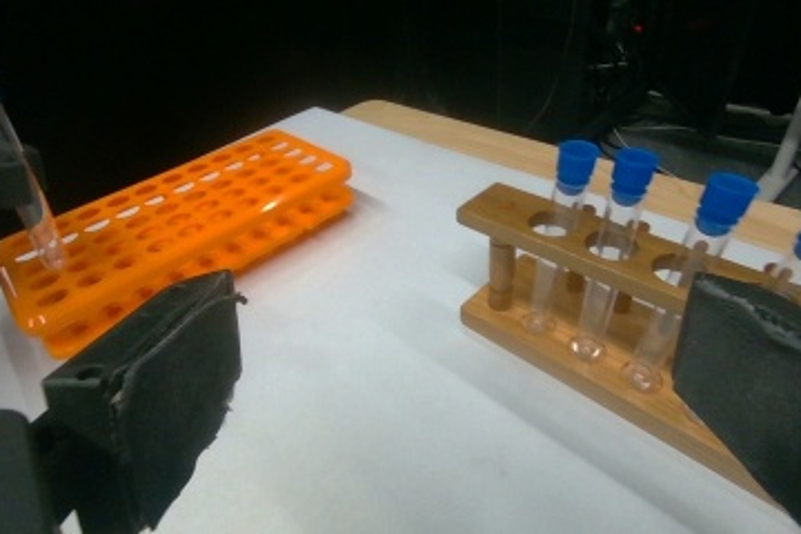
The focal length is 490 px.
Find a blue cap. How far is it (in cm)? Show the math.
Pixel: (730, 192)
Edges: (707, 235), (738, 173)
Apparent size = sqrt((738 - 707)^2 + (235 - 173)^2) = 69 px
True size ≈ 2.4 cm
Depth = focal length * true size / apparent size = 490 * 2.4 / 69 = 17.0 cm
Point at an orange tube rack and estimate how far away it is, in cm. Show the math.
Pixel: (201, 219)
Edges: (12, 310), (328, 152)
Apparent size = sqrt((328 - 12)^2 + (310 - 152)^2) = 353 px
True size ≈ 24.0 cm
Depth = focal length * true size / apparent size = 490 * 24.0 / 353 = 33.3 cm
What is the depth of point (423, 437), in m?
0.24
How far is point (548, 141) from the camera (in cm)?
161.2
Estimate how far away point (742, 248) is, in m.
0.33
